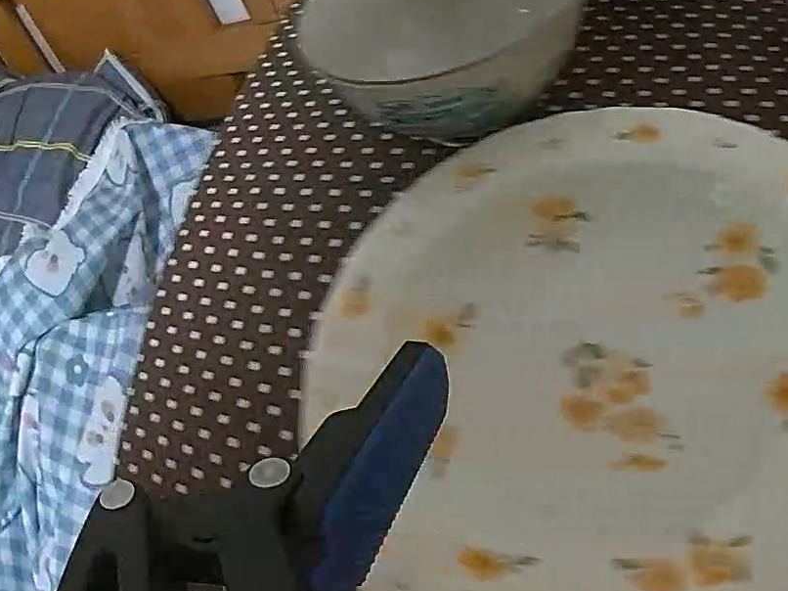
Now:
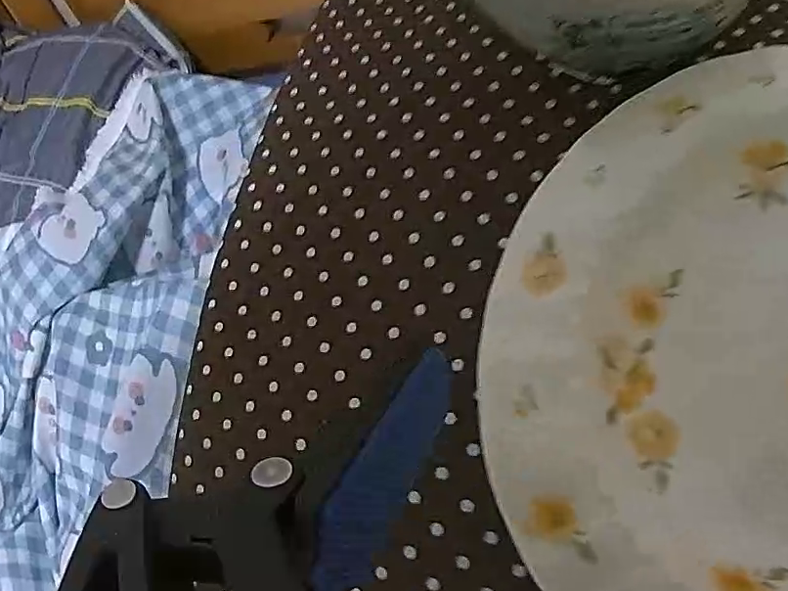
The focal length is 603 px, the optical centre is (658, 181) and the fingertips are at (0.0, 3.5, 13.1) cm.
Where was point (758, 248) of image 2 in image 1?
[544, 288]
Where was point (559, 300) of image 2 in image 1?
[367, 327]
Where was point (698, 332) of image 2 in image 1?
[485, 356]
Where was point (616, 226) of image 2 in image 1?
[416, 269]
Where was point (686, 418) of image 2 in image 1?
[467, 425]
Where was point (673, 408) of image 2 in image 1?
[458, 417]
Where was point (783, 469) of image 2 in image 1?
[549, 476]
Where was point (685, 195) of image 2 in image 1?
[480, 243]
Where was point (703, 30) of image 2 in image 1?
[506, 102]
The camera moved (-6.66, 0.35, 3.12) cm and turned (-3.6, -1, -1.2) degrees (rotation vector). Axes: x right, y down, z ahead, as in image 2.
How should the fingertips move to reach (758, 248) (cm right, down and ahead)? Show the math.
Match in image 1: (544, 288)
Lens distortion: small
Without the rotation = (544, 288) rotated by (3.6, 1, 1.2) degrees = (554, 247)
Disparity in x = 554 − 758 = -204 px
Pixels from centre = 554 − 658 = -104 px
Depth = (focal length × move right − pixels from centre × move ahead) ÷ disparity = (603 × (-6.66) − (-104) × 3.12) ÷ (-204) = (-4015.98 − (-324.48)) ÷ (-204) = -3691.5 ÷ (-204) = 18.1 cm
Right of the camera = (x − centre x) × depth ÷ focal length = (758 − 658) × 18.1 ÷ 603 = 3.0 cm
Down from the camera = (y − centre y) × depth ÷ focal length = (248 − 181) × 18.1 ÷ 603 = 2.0 cm
From the fingertips = (right, down, depth) − fingertips = (3.0, 2.0, 18.1) − (0.0, 3.5, 13.1) = (3.0, -1.5, 5.0) cm
Would the fingertips close on that exact spot? no
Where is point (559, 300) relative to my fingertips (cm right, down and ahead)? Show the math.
Match in image 1: (367, 327)
Lens distortion: too large to triangulate
Depth ≈ 14.6 cm
Right of the camera = (x − centre x) × depth ÷ focal length = (559 − 658) × 14.6 ÷ 603 = -2.4 cm
Down from the camera = (y − centre y) × depth ÷ focal length = (300 − 181) × 14.6 ÷ 603 = 2.9 cm
From the fingertips = (right, down, depth) − fingertips = (-2.4, 2.9, 14.6) − (0.0, 3.5, 13.1) = (-2.4, -0.6, 1.5) cm
Would the fingertips close on that exact spot? no
